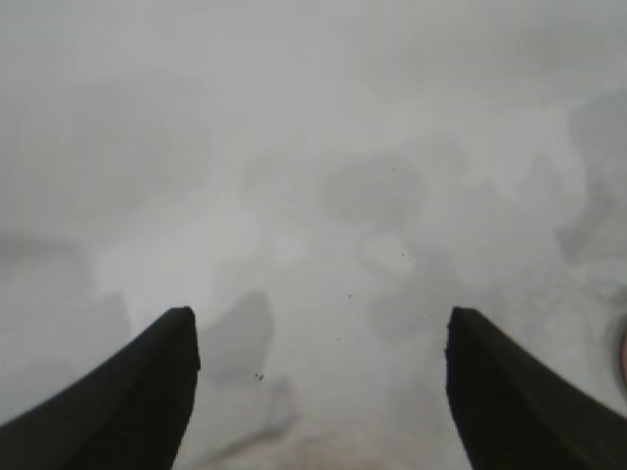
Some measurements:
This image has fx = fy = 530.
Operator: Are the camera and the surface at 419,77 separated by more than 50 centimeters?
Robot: nope
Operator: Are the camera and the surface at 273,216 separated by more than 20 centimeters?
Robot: yep
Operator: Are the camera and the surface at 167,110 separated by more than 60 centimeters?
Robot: nope
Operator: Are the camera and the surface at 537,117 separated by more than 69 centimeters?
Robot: nope
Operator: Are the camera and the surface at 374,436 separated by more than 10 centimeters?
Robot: yep
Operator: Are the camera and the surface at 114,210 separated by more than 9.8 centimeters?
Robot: yep
